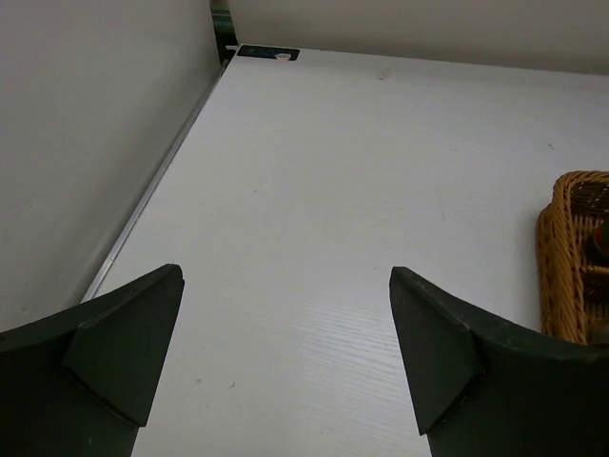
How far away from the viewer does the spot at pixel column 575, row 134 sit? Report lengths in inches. around 19.8 inches
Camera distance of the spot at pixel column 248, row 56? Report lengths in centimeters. around 65.7 centimeters
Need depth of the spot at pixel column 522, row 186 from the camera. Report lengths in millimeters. around 464 millimeters
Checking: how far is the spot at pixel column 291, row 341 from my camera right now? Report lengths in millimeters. around 382 millimeters
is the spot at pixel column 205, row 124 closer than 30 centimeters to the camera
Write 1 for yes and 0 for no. 0
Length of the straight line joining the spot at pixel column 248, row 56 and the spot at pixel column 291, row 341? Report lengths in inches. around 20.1 inches
